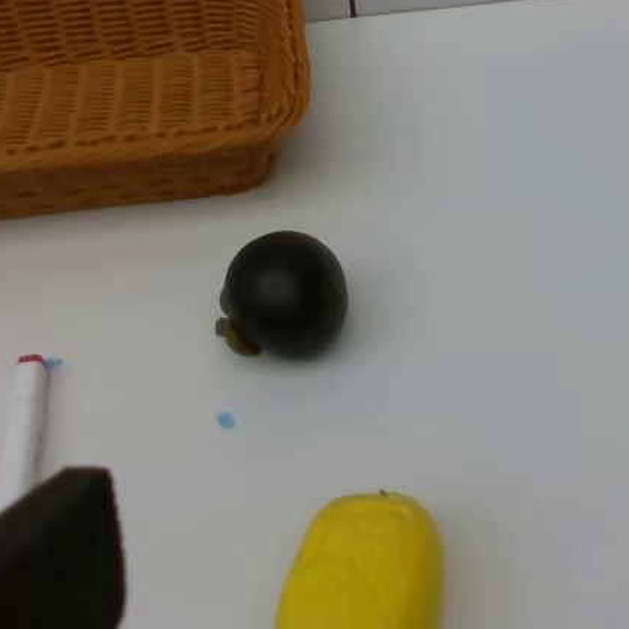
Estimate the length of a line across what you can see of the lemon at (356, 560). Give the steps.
Actual size ≈ 5.6 cm
Edges: (294, 560), (442, 560)
Size in pixels = 442 − 294 = 148 px
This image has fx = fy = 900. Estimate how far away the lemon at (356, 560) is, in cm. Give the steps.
Distance = focal length × actual size ÷ size in pixels = 900 × 5.6 ÷ 148 = 34.1 cm
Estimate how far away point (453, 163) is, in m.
0.564
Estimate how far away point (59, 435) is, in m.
0.439
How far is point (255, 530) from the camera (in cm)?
40.2
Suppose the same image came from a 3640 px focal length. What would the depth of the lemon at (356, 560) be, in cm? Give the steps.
Distance = focal length × actual size ÷ size in pixels = 3640 × 5.6 ÷ 148 = 137.7 cm
